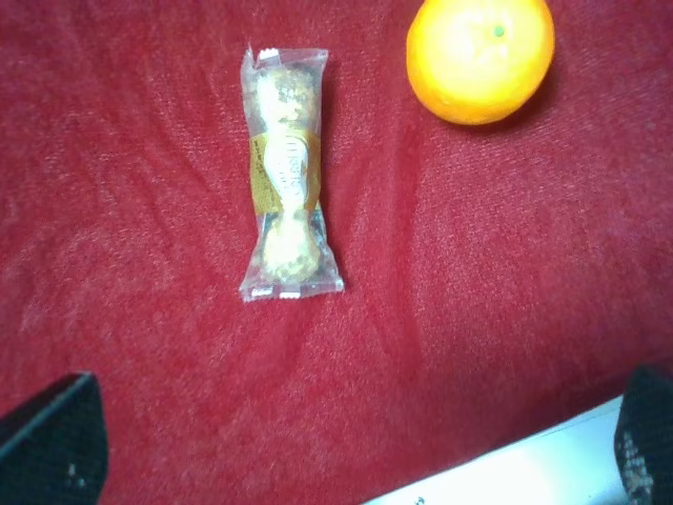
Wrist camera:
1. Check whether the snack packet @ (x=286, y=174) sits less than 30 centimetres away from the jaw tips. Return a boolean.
true
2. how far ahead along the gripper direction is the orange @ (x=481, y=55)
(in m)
roughly 0.224 metres
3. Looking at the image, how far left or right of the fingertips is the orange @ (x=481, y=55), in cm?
right by 6.5 centimetres
